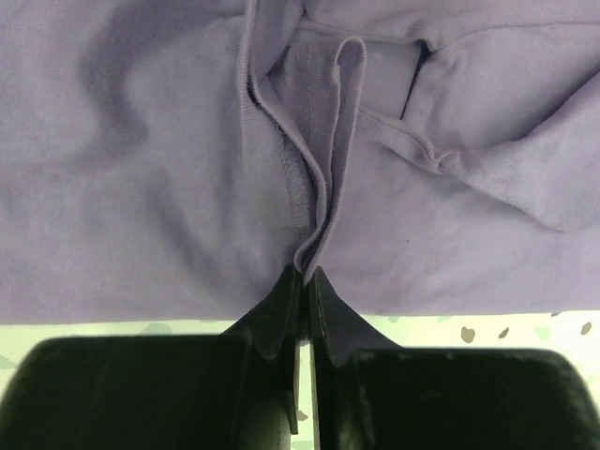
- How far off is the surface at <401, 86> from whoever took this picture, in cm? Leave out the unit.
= 15.5
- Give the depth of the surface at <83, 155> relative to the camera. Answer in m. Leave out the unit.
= 0.139
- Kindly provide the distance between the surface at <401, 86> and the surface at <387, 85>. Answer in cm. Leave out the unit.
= 0.6
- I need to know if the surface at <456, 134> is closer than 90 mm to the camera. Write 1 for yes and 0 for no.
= 0
